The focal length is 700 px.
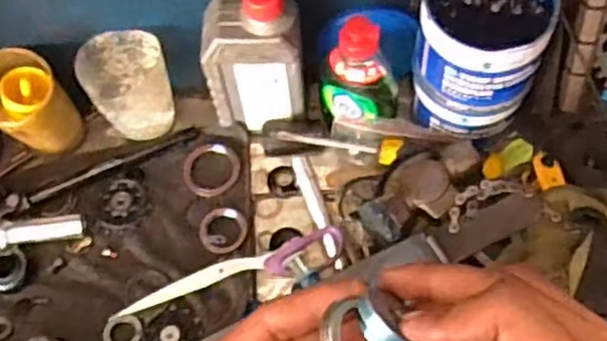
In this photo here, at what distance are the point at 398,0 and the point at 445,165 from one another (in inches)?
5.96

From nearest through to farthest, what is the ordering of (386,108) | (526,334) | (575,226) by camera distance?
(526,334)
(575,226)
(386,108)

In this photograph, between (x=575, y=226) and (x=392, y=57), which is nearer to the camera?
(x=575, y=226)

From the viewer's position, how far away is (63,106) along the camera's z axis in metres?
0.65

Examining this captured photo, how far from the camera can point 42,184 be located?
2.159 feet

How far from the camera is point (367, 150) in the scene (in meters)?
0.64

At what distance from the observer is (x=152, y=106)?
62.9 cm

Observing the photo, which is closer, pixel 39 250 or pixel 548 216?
pixel 548 216

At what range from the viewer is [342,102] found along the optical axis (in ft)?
2.00

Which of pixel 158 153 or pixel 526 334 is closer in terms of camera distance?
pixel 526 334

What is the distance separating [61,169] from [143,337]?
0.18 meters

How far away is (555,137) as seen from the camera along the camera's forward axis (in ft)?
2.04

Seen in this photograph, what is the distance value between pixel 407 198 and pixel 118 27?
0.29 meters

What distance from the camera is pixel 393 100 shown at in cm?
59.2

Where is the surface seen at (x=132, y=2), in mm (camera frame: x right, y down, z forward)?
(-144, -143, 598)

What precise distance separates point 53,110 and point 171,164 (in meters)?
0.12

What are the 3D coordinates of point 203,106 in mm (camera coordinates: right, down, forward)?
(-98, -63, 691)

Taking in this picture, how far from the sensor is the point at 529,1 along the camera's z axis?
53.7 cm

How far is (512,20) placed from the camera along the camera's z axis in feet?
1.80

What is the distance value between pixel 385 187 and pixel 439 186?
4.8cm

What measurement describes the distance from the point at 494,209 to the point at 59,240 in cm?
37.5

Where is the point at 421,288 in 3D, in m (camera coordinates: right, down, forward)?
(0.050, 0.049, 0.292)

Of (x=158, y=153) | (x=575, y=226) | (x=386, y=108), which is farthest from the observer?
(x=158, y=153)
